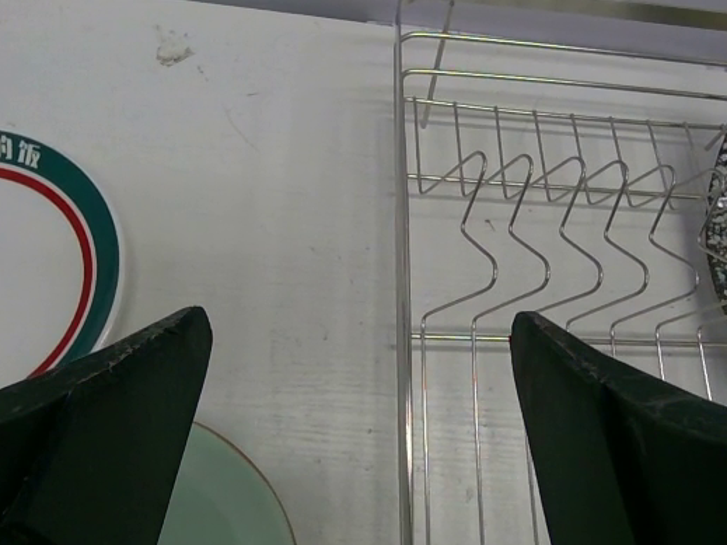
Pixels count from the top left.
Is it the case that the spot at x=562, y=212 lies farther from the camera than the spot at x=56, y=182? Write 1 for yes and 0 for no. 1
is the spot at x=116, y=409 nearer to camera compared to the spot at x=366, y=58
Write 1 for yes and 0 for no. 1
Which one is less deep in the scene, the spot at x=70, y=428 or the spot at x=112, y=178? the spot at x=70, y=428
Could you tell me how far apart the spot at x=257, y=66 and the spot at x=116, y=409 really are? 36 cm
What's the distance to the spot at x=257, y=66 from the camera position? 41 cm
